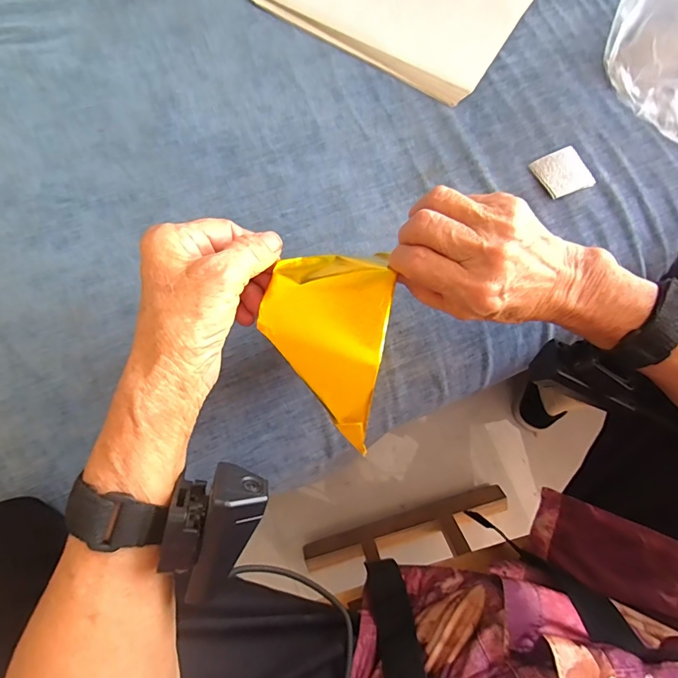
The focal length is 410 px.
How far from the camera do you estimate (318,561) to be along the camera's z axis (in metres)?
0.635

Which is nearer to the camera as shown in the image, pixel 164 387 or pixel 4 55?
pixel 164 387

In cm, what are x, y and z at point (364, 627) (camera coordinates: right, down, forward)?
(2.1, 23.6, 33.7)

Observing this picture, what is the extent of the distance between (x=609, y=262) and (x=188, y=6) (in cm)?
47.8

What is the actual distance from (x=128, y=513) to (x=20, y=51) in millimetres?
468

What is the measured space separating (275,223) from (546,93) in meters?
0.298

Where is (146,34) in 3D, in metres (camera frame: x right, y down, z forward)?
(-0.198, -0.312, 0.422)

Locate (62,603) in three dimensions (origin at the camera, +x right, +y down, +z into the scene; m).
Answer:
(-0.132, 0.127, 0.197)

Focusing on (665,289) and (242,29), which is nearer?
(665,289)

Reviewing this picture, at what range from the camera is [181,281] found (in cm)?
21.8

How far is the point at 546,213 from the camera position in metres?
0.367

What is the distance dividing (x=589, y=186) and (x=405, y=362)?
0.233m

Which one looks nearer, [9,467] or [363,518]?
[9,467]

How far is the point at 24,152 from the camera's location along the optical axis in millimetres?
379

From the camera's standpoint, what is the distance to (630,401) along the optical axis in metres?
0.296

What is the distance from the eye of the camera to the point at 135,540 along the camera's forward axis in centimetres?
20.6

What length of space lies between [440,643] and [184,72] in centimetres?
54.2

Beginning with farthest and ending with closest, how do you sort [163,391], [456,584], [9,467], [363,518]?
1. [363,518]
2. [456,584]
3. [9,467]
4. [163,391]

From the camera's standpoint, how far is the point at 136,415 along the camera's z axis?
0.206m

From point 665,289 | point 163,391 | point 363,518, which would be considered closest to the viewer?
point 163,391

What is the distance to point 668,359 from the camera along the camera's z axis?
26.6cm

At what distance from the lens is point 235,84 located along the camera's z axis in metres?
0.408

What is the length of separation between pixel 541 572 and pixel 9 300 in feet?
1.562
